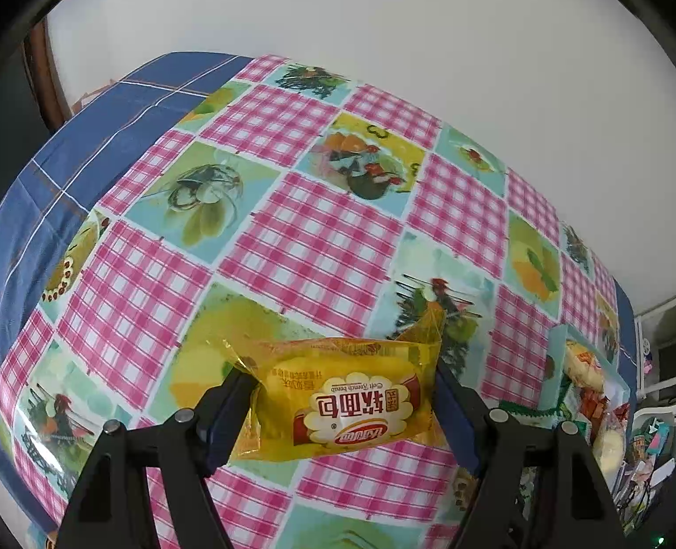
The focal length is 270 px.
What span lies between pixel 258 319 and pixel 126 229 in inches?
6.15

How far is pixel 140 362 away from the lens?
154 millimetres

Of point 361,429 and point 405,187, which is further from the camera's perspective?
point 405,187

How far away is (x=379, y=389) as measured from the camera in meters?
0.09

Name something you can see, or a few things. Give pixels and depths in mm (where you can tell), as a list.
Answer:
- blue cloth [98,138]
- yellow soft-bread packet [340,398]: 90 mm

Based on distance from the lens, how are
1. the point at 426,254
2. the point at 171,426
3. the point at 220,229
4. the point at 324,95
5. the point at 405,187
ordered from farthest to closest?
the point at 324,95 → the point at 405,187 → the point at 426,254 → the point at 220,229 → the point at 171,426

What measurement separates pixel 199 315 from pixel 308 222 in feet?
0.40

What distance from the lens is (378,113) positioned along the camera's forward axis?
30.4 cm

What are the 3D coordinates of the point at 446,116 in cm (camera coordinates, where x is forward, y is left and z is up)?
(32.9, -15.8, 23.6)

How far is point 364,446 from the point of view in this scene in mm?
90

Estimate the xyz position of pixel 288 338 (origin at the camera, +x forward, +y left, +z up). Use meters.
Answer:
(0.190, 0.036, -0.046)

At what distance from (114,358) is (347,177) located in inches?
10.50

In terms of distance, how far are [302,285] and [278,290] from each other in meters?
0.02

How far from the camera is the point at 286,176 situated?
9.76 inches

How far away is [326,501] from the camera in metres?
0.14

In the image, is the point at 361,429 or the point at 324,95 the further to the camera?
the point at 324,95

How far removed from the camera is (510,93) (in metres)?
0.25

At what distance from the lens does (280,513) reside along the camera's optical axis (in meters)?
0.13
